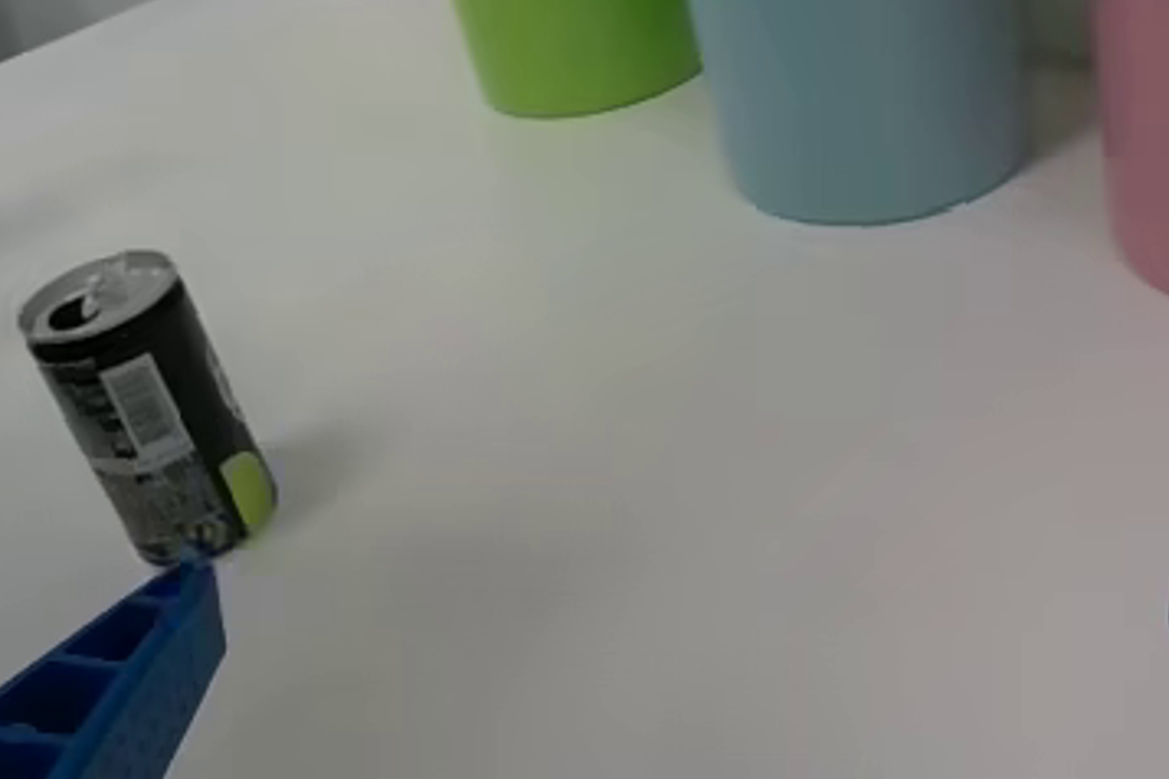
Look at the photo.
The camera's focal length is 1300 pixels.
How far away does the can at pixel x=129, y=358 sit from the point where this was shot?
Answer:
Somewhere near 41.2 centimeters.
